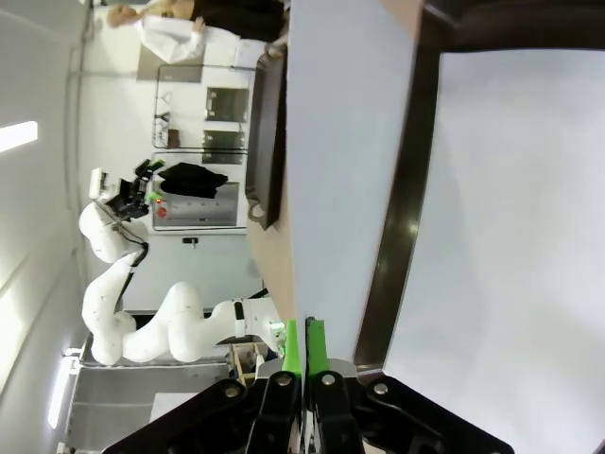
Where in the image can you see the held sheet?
(344, 142)

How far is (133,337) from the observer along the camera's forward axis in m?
0.943

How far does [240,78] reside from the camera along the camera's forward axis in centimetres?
376.7

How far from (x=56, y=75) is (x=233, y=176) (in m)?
2.476

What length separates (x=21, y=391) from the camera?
79.81 inches

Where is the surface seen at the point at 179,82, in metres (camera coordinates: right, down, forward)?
(-1.369, -1.836, 3.632)

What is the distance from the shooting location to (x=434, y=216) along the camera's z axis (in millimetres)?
263

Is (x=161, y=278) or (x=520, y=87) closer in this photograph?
(x=520, y=87)

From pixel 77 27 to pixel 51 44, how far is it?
74.7cm

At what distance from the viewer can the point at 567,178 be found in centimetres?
14.2

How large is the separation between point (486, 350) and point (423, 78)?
20.7 centimetres

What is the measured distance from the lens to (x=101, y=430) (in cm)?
278.2

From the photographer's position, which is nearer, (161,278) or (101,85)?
(101,85)

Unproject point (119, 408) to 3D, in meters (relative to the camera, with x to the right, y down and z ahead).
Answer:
(-1.891, 1.829, 3.066)

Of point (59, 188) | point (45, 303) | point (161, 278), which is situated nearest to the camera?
point (45, 303)

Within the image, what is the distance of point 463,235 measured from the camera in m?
0.231

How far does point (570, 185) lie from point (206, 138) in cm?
416.0

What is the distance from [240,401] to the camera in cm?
9.1
